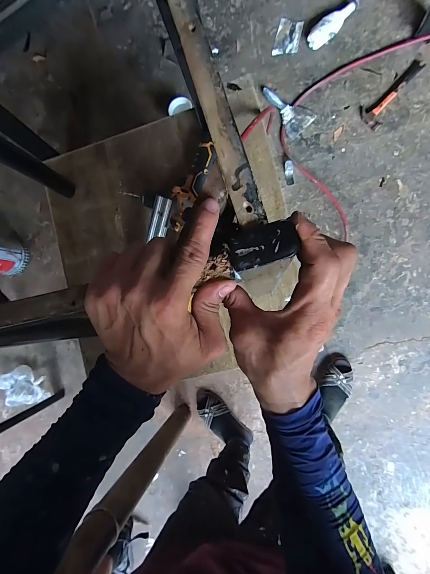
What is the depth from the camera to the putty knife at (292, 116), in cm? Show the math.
Edges: (263, 86), (304, 129)
True size across the line of sight: about 23.3 cm
Apparent size = sqrt((304 - 263)^2 + (129 - 86)^2) = 59 px
Focal length: about 290 px
Depth = focal length * true size / apparent size = 290 * 23.3 / 59 = 114.5 cm
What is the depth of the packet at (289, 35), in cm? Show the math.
Edges: (286, 18), (277, 56)
True size across the line of sight: about 15.2 cm
Apparent size = sqrt((286 - 277)^2 + (56 - 18)^2) = 39 px
Depth = focal length * true size / apparent size = 290 * 15.2 / 39 = 113.0 cm
